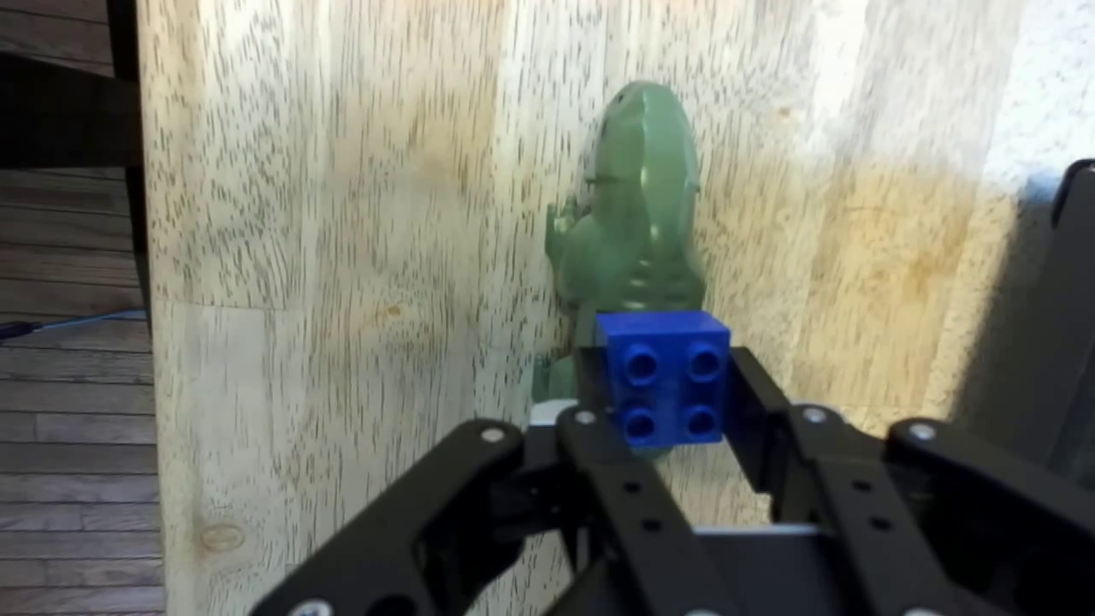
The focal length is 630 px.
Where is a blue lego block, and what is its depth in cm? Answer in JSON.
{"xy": [667, 347], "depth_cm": 15.7}
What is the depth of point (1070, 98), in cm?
24.7
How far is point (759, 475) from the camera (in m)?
0.14
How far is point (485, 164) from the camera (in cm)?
21.3
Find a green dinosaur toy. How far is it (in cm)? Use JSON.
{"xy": [621, 251], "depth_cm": 18.0}
